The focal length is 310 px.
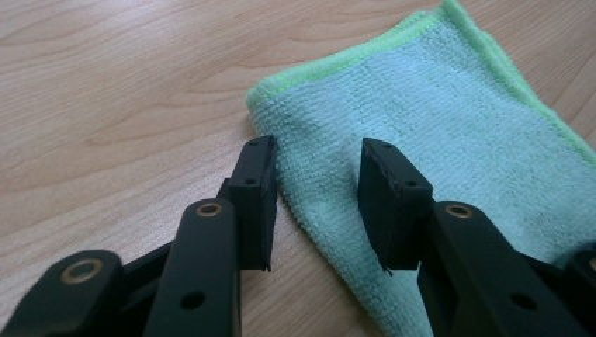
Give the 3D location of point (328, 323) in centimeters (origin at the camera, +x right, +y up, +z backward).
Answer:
(1.0, -5.0, -9.9)

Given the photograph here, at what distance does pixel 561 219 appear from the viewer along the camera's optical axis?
111 mm

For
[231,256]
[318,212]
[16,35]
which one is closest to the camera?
[231,256]

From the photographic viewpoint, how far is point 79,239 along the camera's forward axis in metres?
0.10

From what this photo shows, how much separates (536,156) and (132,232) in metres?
0.15

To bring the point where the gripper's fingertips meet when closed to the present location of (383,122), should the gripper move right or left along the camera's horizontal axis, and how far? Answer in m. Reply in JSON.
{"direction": "right", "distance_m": 0.026}

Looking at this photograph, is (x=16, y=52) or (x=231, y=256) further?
(x=16, y=52)

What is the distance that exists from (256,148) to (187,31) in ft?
0.25

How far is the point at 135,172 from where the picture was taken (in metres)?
0.11

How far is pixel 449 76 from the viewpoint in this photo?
132mm

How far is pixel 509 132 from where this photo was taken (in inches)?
4.89

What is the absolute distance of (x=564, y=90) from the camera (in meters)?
0.16

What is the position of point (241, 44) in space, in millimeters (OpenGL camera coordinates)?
(-25, 55, -134)

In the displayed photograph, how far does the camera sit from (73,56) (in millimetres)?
118

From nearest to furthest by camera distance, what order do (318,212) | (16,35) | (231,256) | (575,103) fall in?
(231,256) → (318,212) → (16,35) → (575,103)

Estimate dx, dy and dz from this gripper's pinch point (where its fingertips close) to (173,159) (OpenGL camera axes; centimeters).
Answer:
(-4.9, -0.1, -0.2)

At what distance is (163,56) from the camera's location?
0.12m

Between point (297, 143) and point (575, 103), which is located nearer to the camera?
point (297, 143)

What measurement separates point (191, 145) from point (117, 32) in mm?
61

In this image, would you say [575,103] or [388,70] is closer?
[388,70]

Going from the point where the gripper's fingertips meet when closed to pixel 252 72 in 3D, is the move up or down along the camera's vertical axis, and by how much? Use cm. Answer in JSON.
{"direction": "up", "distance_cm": 3.6}

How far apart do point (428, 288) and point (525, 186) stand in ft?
0.24

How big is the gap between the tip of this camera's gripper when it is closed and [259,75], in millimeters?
46

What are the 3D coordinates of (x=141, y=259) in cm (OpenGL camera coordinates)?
(-3.4, -2.0, -6.7)

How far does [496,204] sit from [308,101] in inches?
3.03

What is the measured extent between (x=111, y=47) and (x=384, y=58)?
11.0 cm

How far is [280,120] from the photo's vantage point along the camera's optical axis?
0.10m
